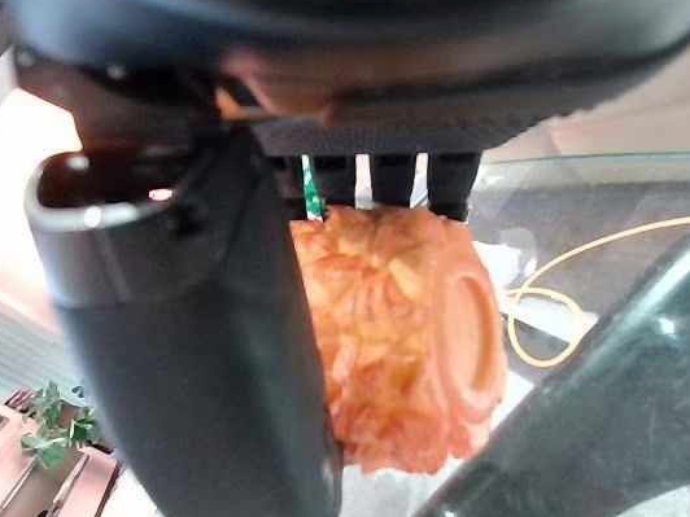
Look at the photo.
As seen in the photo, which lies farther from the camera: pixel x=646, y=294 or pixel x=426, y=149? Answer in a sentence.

That would be pixel x=646, y=294.

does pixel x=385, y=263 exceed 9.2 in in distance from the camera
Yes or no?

no

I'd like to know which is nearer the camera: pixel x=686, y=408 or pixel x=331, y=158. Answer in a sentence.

Pixel x=331, y=158 is closer to the camera.

